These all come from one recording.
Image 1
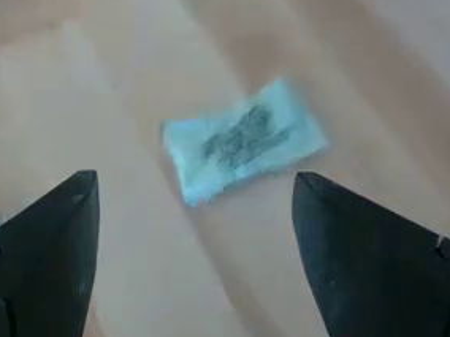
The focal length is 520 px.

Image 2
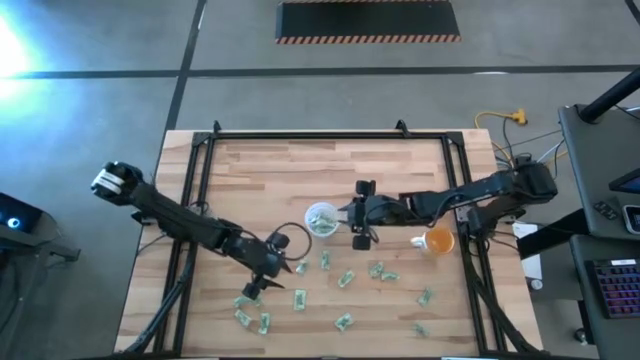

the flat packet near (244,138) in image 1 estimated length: 5.9 cm
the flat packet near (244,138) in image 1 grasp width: 3.0 cm
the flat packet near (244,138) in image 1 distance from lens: 19.9 cm
